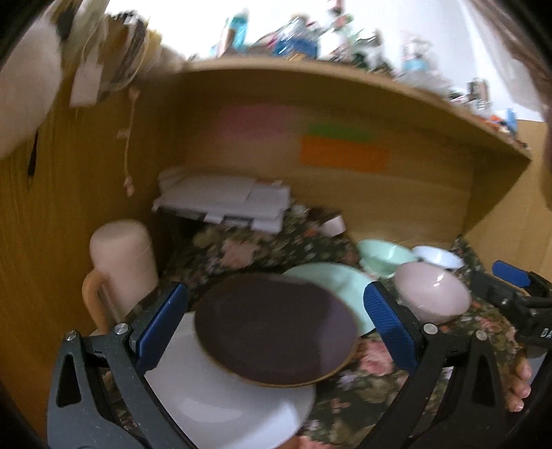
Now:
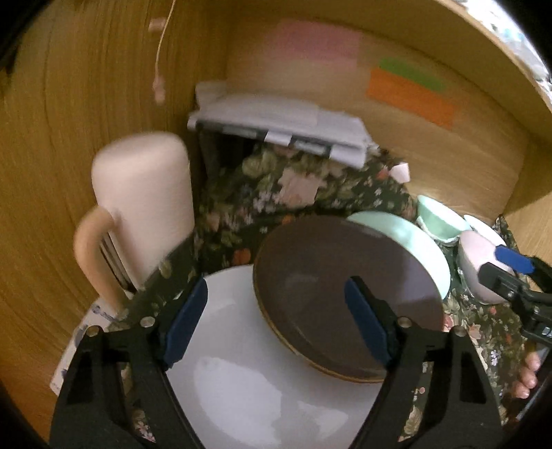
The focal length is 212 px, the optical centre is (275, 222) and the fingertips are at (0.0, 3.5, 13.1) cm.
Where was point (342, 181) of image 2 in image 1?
[273, 244]
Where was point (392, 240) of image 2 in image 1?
[317, 287]
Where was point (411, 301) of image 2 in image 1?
[331, 335]
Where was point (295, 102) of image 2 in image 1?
[234, 181]
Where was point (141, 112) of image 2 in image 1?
[118, 204]
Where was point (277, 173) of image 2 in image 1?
[220, 243]
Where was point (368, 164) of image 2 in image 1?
[295, 226]
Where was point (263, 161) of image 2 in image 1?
[207, 235]
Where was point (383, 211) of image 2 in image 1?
[319, 262]
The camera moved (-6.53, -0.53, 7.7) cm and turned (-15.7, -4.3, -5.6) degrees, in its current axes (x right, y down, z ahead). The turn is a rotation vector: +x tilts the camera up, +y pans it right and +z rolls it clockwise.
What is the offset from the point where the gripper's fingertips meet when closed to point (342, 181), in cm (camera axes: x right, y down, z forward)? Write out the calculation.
Match in image 1: (273, 244)
Lens distortion: too large to triangulate
Estimated depth ≈ 26.6 cm
Right of the camera ≈ 8.9 cm
Down from the camera ≈ -5.4 cm
From the fingertips = (right, down, depth) - fingertips = (8.9, -5.4, 26.6) - (0.0, 3.5, 13.1) = (8.9, -8.9, 13.5) cm
Would the fingertips close on that exact spot? no
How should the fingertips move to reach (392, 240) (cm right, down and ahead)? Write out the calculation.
Match in image 1: (317, 287)
Lens distortion: too large to triangulate
Estimated depth ≈ 23.6 cm
Right of the camera ≈ 14.7 cm
Down from the camera ≈ 2.3 cm
From the fingertips = (right, down, depth) - fingertips = (14.7, 2.3, 23.6) - (0.0, 3.5, 13.1) = (14.7, -1.2, 10.5) cm
Would the fingertips close on that exact spot? no
